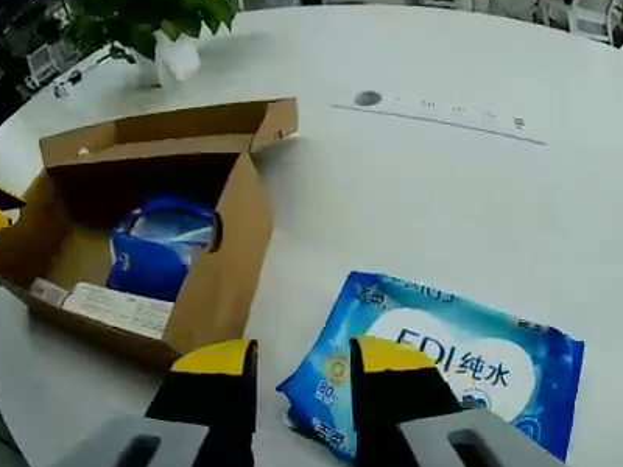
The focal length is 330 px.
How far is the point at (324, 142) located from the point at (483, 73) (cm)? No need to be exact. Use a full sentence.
Measured in 3D, the distance from the point at (324, 142) to the point at (483, 73) is 32 cm.
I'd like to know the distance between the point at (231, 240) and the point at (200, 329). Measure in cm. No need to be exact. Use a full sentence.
Going straight from the point at (231, 240) to the point at (200, 329) covers 7 cm.
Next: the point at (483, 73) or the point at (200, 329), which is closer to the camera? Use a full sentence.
The nearer to the camera, of the point at (483, 73) and the point at (200, 329), is the point at (200, 329).
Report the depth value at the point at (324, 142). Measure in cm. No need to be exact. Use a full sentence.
Seen from the camera, the point at (324, 142) lies at a depth of 38 cm.
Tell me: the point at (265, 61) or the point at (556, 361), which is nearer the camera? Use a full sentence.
Of the point at (265, 61) and the point at (556, 361), the camera is closer to the point at (556, 361).
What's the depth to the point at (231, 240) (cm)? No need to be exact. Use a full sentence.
Relative to the camera, the point at (231, 240) sits at a depth of 22 cm.
